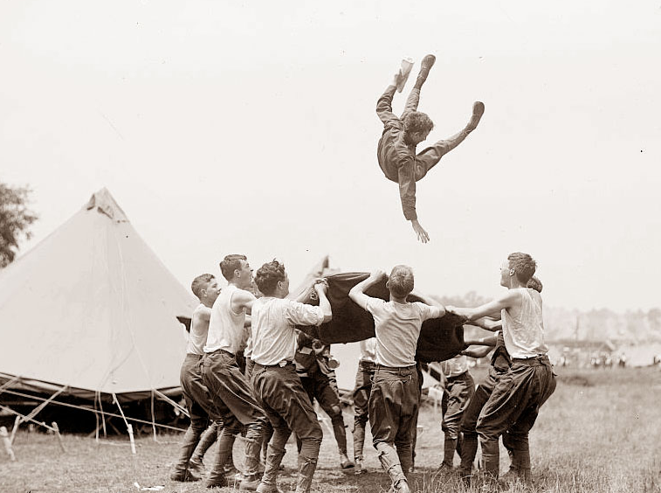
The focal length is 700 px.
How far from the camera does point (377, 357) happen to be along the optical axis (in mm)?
5504

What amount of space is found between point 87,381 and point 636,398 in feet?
51.1

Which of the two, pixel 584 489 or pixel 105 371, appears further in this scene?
pixel 105 371

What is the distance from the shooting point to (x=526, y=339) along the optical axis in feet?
18.1

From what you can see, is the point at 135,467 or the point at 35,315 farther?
the point at 35,315

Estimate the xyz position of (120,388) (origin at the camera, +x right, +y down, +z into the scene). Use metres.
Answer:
(-2.68, 1.82, 9.01)

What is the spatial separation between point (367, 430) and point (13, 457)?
581 centimetres

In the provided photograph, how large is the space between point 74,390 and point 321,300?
4848 mm

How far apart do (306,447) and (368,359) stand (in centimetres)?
237

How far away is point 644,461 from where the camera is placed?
293 inches

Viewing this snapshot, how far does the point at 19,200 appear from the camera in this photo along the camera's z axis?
2602 centimetres

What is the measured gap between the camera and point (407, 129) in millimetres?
5783

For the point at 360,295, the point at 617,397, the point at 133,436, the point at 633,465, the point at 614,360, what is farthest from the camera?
the point at 614,360

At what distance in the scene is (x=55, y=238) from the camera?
1113 cm

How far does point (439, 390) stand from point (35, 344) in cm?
854

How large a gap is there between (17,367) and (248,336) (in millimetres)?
3771

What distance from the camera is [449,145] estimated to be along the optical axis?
6.26 m

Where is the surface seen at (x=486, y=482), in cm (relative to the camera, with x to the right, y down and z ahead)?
(122, 183, 544)

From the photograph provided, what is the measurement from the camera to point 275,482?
18.1 ft

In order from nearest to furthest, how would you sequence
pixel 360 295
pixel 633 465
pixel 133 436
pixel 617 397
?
pixel 360 295 < pixel 633 465 < pixel 133 436 < pixel 617 397

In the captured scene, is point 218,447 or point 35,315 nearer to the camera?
point 218,447

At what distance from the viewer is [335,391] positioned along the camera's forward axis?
24.0 feet

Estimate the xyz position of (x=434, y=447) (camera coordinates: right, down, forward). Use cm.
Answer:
(140, 270, 944)
